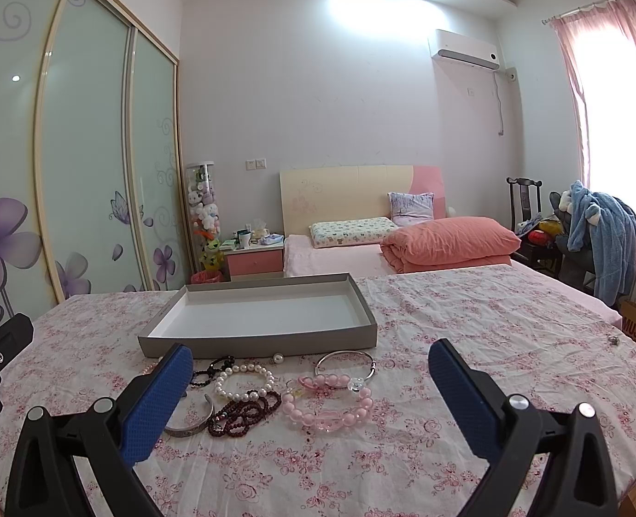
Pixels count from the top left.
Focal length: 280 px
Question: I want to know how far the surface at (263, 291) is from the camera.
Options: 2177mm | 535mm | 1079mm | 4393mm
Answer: 535mm

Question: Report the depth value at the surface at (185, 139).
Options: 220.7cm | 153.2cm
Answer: 220.7cm

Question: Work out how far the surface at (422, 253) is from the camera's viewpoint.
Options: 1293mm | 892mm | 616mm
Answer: 1293mm

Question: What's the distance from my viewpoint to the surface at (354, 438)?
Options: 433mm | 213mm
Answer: 213mm

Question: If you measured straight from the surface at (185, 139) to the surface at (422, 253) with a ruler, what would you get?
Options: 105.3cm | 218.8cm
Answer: 218.8cm

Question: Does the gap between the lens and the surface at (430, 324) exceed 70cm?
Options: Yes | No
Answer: No

